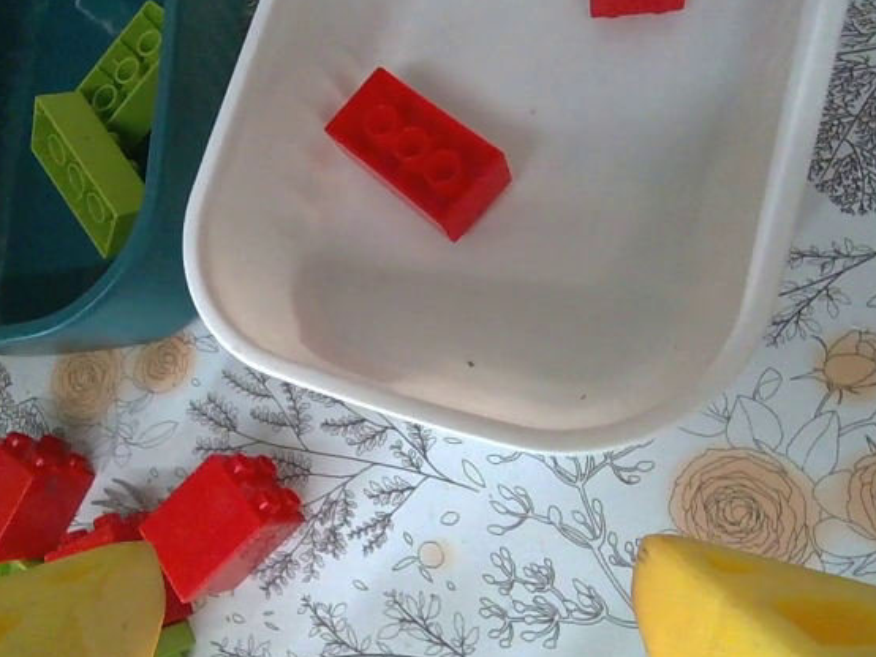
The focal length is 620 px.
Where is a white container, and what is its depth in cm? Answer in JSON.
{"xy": [560, 321], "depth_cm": 21.1}
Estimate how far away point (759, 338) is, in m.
0.134
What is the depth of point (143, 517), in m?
0.236
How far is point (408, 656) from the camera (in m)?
0.204
